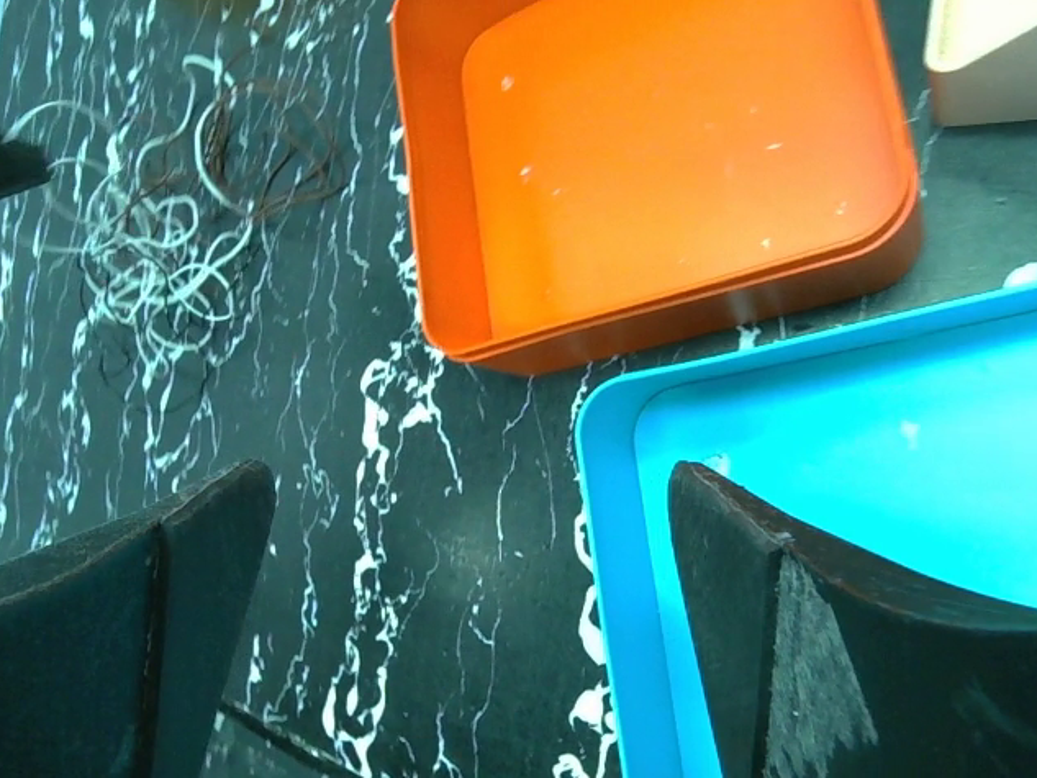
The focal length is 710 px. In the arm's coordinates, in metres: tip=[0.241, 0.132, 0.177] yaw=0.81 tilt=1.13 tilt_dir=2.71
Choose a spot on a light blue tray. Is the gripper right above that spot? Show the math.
Light blue tray: pixel (967, 429)
Going straight down, the gripper lands at: (707, 486)
Error right in the picture ≈ 0.090 m
Error up in the picture ≈ 0.016 m
Picture right, in the arm's axes = (cos(yaw), sin(yaw)) = (cos(0.81), sin(0.81)) = (0.689, 0.724)
Picture up, in the arm's axes = (-sin(yaw), cos(yaw)) = (-0.724, 0.689)
Move = error right × picture right + error up × picture up = 0.090 × (0.689, 0.724) + 0.016 × (-0.724, 0.689) = (0.050, 0.076) m
Target = tip + move = (0.241, 0.132) + (0.050, 0.076) = (0.291, 0.208) m
Distance to move = √(0.050² + 0.076²) = 0.091 m
Lined up (within 0.02 m)? 0.091 ≥ 0.02, so no
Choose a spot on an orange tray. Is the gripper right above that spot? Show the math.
Orange tray: pixel (662, 162)
Going straight down, the gripper lands at: (707, 486)
Error right in the picture ≈ -0.010 m
Error up in the picture ≈ 0.138 m
Picture right, in the arm's axes = (cos(yaw), sin(yaw)) = (cos(0.81), sin(0.81)) = (0.689, 0.724)
Picture up, in the arm's axes = (-sin(yaw), cos(yaw)) = (-0.724, 0.689)
Move = error right × picture right + error up × picture up = -0.010 × (0.689, 0.724) + 0.138 × (-0.724, 0.689) = (-0.107, 0.088) m
Target = tip + move = (0.241, 0.132) + (-0.107, 0.088) = (0.134, 0.220) m
Distance to move = √((-0.107)² + 0.088²) = 0.139 m
Lined up (within 0.02 m)? 0.139 ≥ 0.02, so no
